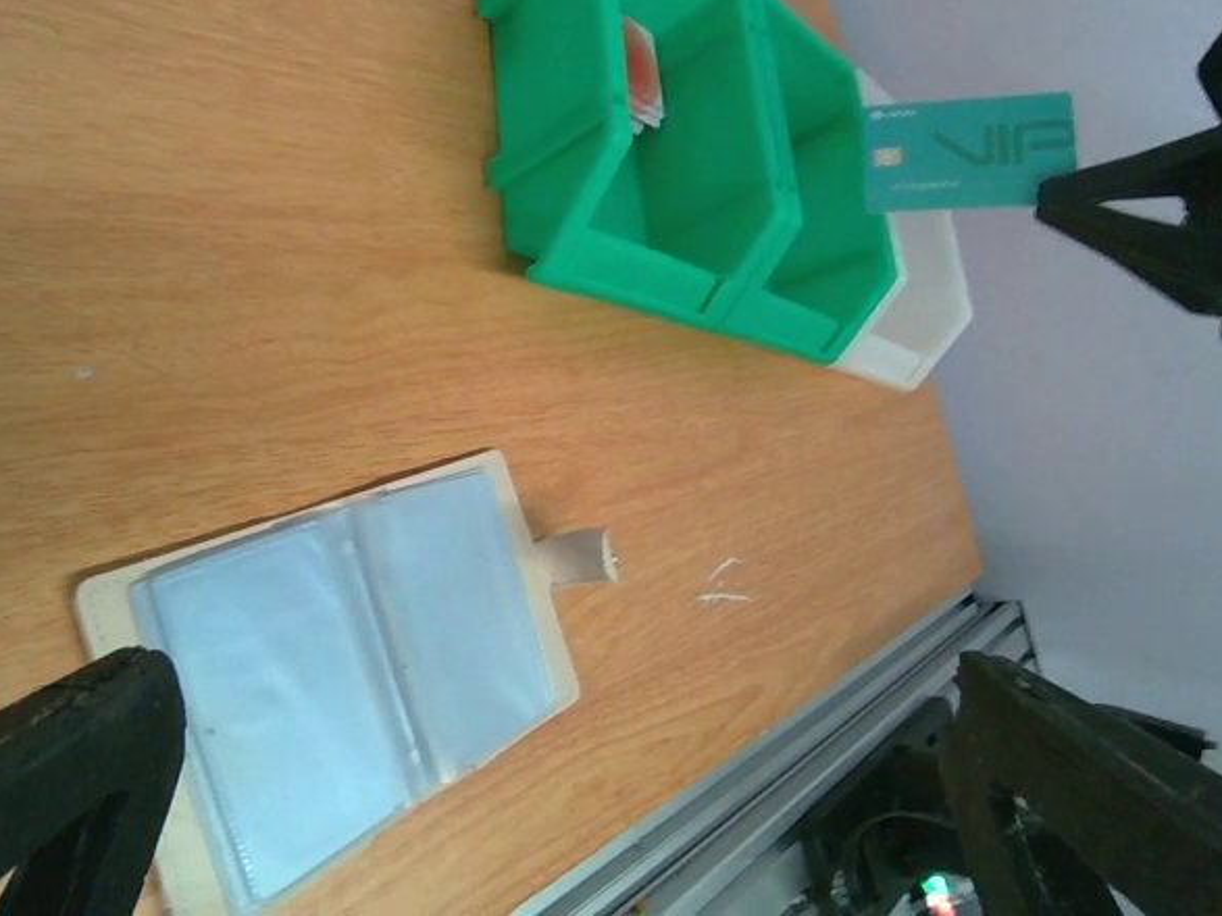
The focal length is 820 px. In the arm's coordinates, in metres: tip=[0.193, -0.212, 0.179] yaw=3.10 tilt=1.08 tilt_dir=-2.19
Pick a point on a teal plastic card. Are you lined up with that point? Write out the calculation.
Teal plastic card: pixel (944, 155)
Where the gripper would land if lowered straight down: (87, 706)
Error right in the image ≈ 0.246 m
Error up in the image ≈ 0.229 m
Image right, in the arm's axes = (cos(yaw), sin(yaw)) = (cos(3.10), sin(3.10)) = (-0.999, 0.042)
Image up, in the arm's axes = (-sin(yaw), cos(yaw)) = (-0.042, -0.999)
Move = error right × image right + error up × image up = 0.246 × (-0.999, 0.042) + 0.229 × (-0.042, -0.999) = (-0.255, -0.218) m
Goal = tip + move = (0.193, -0.212) + (-0.255, -0.218) = (-0.062, -0.430) m
Distance to move = √((-0.255)² + (-0.218)²) = 0.335 m
Lined up (within 0.02 m)? 0.335 ≥ 0.02, so no
